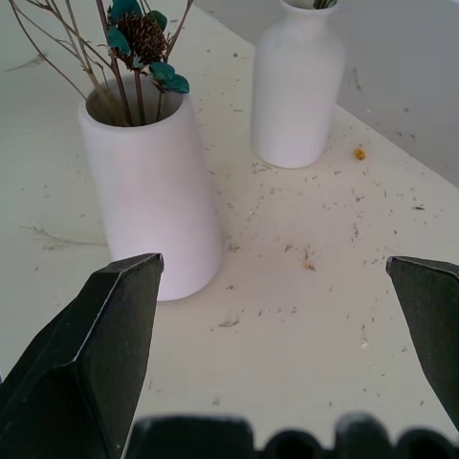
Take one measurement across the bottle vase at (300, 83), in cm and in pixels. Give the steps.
Actual size ≈ 7.8 cm
Edge pixels: (252, 82), (340, 85)
Size in pixels = √((340 − 252)² + (85 − 82)²) = 88 px
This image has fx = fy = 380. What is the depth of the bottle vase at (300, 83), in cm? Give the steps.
Distance from the camera = focal length × actual size / size in pixels = 380 × 7.8 / 88 = 33.7 cm
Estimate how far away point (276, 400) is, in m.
0.24
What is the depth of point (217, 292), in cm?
29.3
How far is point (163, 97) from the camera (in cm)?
21.8
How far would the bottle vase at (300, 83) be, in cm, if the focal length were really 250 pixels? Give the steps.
Distance from the camera = focal length × actual size / size in pixels = 250 × 7.8 / 88 = 22.2 cm
